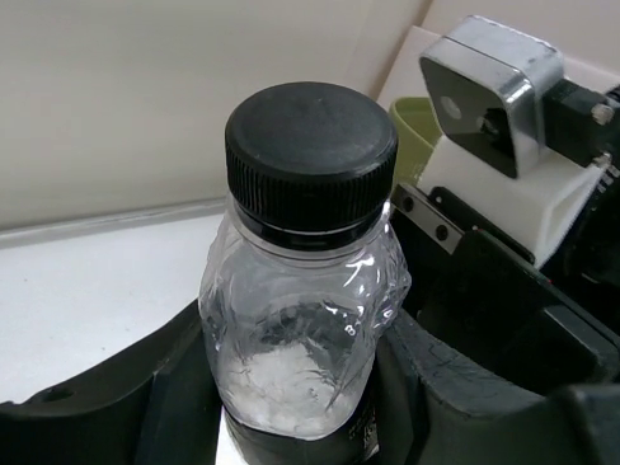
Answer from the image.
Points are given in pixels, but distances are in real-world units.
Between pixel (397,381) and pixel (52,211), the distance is 67.2 cm.
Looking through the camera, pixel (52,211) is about 66.1 cm away.
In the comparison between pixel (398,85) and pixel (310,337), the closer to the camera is pixel (310,337).
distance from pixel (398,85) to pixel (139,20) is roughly 48.3 cm
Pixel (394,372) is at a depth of 9.6 cm.
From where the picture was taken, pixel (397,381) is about 9.4 cm away.
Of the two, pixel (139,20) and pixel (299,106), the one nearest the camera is pixel (299,106).
